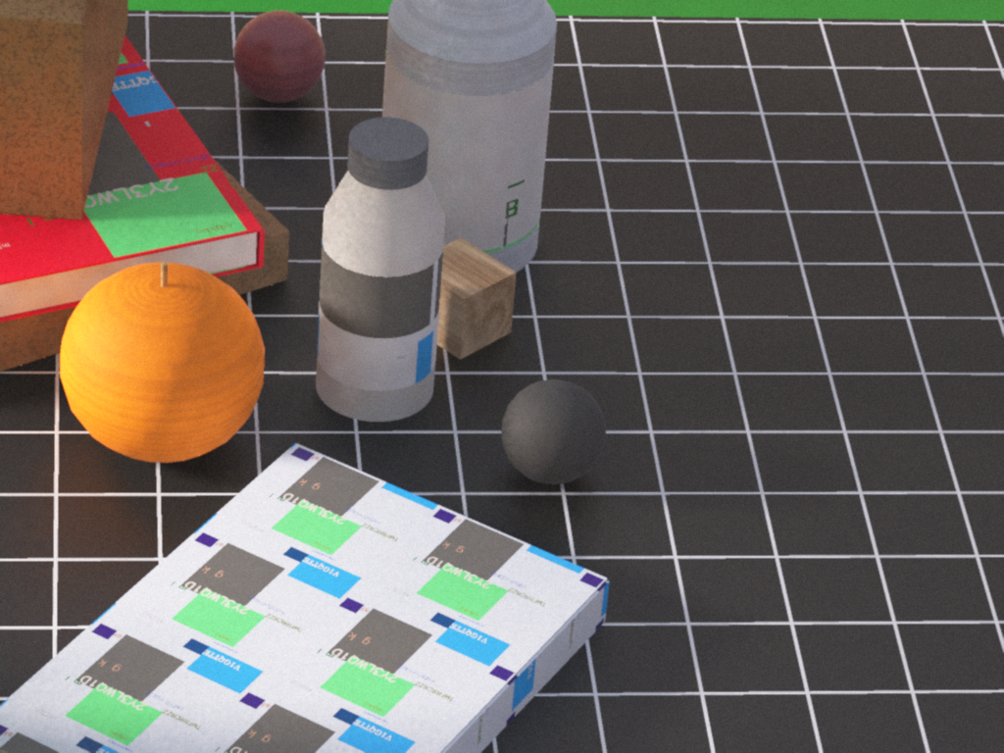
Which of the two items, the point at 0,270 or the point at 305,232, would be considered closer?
the point at 0,270

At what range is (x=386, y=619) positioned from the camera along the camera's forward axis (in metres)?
1.36

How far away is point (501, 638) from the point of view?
135.2 centimetres

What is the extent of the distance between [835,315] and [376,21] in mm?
286

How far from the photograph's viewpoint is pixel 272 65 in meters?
1.63

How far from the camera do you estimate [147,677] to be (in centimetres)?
132.3

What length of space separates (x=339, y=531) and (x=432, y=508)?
38 millimetres

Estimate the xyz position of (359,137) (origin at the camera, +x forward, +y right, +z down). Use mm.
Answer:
(1431, -53, -90)

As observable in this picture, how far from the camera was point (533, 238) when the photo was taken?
1572 millimetres

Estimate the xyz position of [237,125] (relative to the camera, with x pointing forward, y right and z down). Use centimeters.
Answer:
(164.4, -11.4, -10.8)

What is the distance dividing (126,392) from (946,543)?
314 mm

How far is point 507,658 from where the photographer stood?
4.408ft

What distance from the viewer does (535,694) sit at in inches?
53.52

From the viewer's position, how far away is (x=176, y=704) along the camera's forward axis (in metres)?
1.31

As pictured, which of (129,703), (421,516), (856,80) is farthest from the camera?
(856,80)

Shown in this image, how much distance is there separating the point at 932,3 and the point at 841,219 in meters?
1.64

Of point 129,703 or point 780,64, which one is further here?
point 780,64
